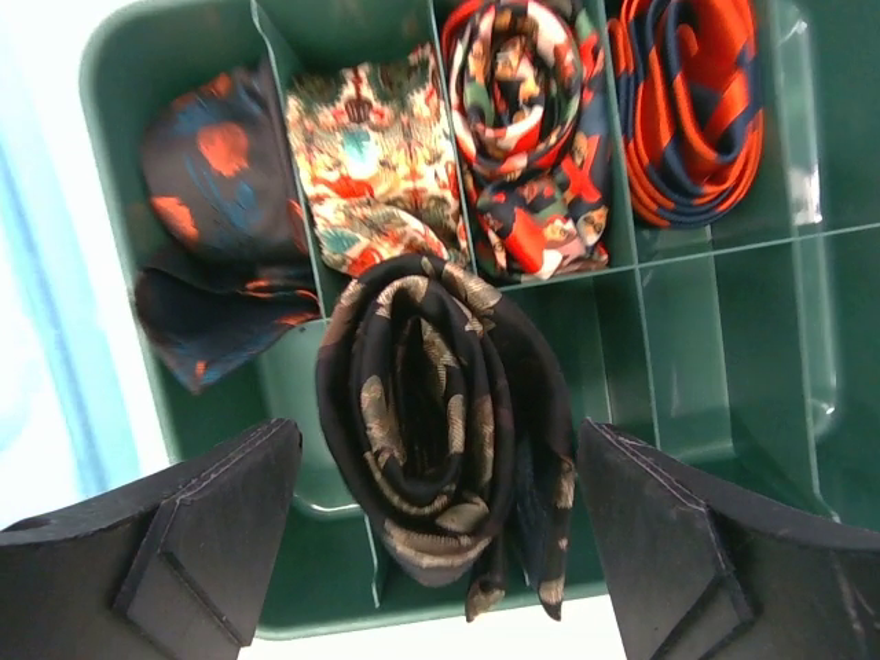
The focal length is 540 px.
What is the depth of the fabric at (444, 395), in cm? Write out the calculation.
Real span ≈ 9.5 cm
Edge pixels: (442, 261), (447, 583)
Apparent span = √((447 - 442)² + (583 - 261)²) = 322 px
Depth = focal length · real span / apparent span = 540 · 9.5 / 322 = 15.9 cm
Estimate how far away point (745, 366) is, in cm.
25.6
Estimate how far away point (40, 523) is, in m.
0.068
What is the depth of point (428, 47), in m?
0.205
